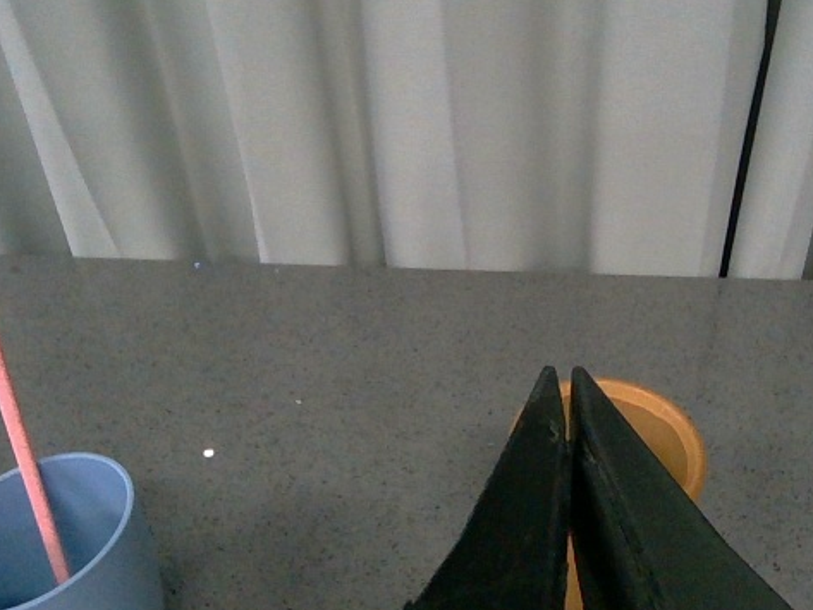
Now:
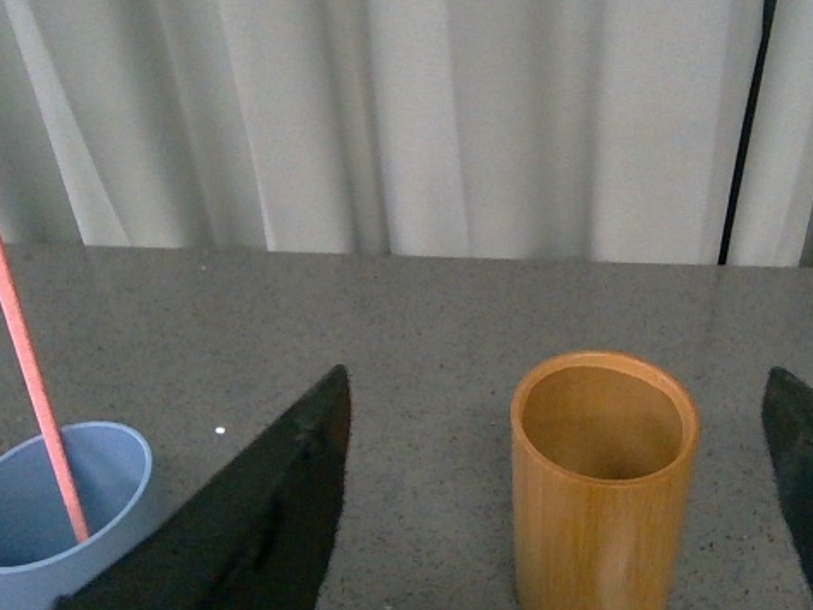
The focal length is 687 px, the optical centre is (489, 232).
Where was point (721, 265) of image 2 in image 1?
[722, 277]
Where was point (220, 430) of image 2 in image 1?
[209, 452]
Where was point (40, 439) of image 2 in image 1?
[16, 472]
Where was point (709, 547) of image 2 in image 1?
hidden
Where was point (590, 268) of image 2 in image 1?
[589, 281]
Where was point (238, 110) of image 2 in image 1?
[229, 120]
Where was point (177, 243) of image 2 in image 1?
[168, 254]
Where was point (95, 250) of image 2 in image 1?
[84, 261]
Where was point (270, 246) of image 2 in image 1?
[263, 258]
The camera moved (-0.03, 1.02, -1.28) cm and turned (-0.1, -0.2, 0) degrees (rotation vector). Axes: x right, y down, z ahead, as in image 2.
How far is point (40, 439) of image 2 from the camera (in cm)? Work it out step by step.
Same point in image 1: (16, 472)
Lens distortion: small
Without the rotation = (16, 472) rotated by (0.1, 0.2, 0) degrees = (20, 470)
Disparity in y = 470 − 439 = 31 px
Pixels from centre = 470 − 232 = 238 px
Depth = (focal length × move down − pixels from centre × move ahead) / disparity = (687 × 1.02 − 238 × (-1.28)) / 31 = (700.74 − (-304.64)) / 31 = 1005.38 / 31 = 32.4 cm
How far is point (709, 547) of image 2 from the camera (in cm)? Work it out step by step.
Same point in image 1: hidden, so can't triangulate
Depth by eye ≈ 38.5 cm
